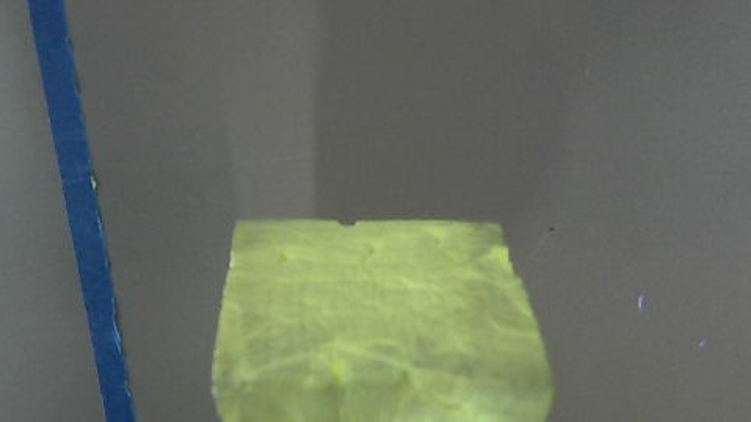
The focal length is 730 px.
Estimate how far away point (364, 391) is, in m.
0.123
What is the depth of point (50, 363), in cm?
24.3
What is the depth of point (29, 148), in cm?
22.0
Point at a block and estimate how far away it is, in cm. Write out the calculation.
Position in the image: (378, 374)
Opposite edges: (212, 390), (554, 390)
Apparent size = 554 − 212 = 342 px
Real size ≈ 5.9 cm
Depth = focal length × real size / apparent size = 730 × 5.9 / 342 = 12.6 cm
